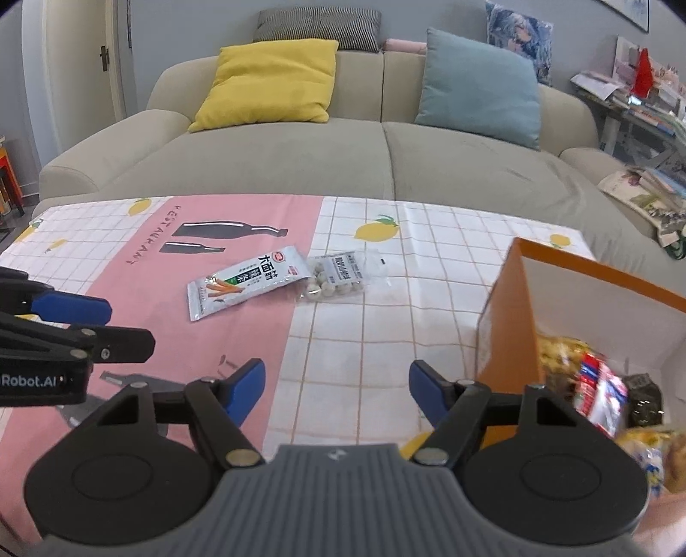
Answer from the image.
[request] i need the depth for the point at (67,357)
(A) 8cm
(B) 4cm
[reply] A
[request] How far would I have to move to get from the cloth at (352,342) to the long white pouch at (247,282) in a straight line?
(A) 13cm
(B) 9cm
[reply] A
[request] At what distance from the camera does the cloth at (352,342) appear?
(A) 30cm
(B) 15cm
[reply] A
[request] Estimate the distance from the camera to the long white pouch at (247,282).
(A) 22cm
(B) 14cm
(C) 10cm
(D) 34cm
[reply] D
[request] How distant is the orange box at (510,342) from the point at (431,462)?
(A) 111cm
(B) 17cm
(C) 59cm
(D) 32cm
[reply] B
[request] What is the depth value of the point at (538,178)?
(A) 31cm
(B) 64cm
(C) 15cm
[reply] B
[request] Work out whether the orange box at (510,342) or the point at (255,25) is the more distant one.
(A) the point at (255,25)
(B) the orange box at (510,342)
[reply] A
